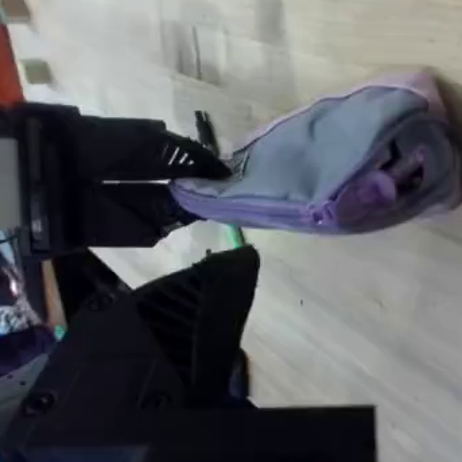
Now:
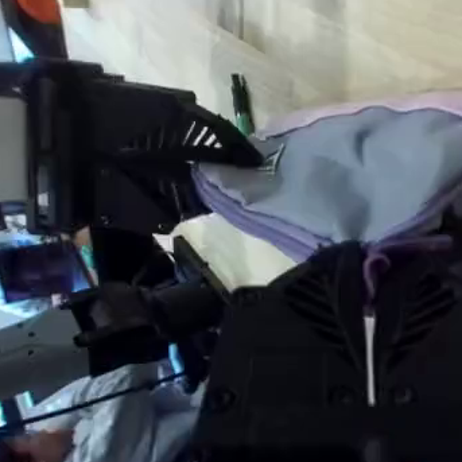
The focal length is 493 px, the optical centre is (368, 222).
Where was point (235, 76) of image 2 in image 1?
[198, 113]
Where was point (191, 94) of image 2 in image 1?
[162, 123]
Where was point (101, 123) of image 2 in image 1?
[83, 153]
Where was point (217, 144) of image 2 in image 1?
[190, 161]
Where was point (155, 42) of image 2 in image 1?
[119, 100]
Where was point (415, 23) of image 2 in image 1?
[345, 34]
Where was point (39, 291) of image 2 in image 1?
hidden
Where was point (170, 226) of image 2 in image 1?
[152, 239]
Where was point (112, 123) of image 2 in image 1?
[93, 152]
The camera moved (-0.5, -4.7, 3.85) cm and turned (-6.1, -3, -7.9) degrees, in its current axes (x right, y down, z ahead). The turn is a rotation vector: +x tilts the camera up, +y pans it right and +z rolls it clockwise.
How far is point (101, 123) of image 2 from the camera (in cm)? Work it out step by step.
Same point in image 1: (83, 153)
Lens distortion: small
With the camera's turn undone = (83, 153) rotated by (6.1, 3, 7.9) degrees = (125, 64)
Shift in y = 64 − 123 = -59 px
Pixels from centre = 64 − 222 = -158 px
Depth = (focal length × move down − pixels from centre × move ahead) / shift = (493 × (-4.7) − (-158) × 3.85) / (-59) = (-2317.1 − (-608.3)) / (-59) = -1708.8 / (-59) = 29.0 cm
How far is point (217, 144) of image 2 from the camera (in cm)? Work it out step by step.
Same point in image 1: (190, 161)
Lens distortion: small
With the camera's turn undone = (190, 161) rotated by (6.1, 3, 7.9) degrees = (229, 86)
Shift in y = 86 − 144 = -58 px
Pixels from centre = 86 − 222 = -136 px
Depth = (focal length × move down − pixels from centre × move ahead) / shift = (493 × (-4.7) − (-136) × 3.85) / (-58) = (-2317.1 − (-523.6)) / (-58) = -1793.5 / (-58) = 30.9 cm
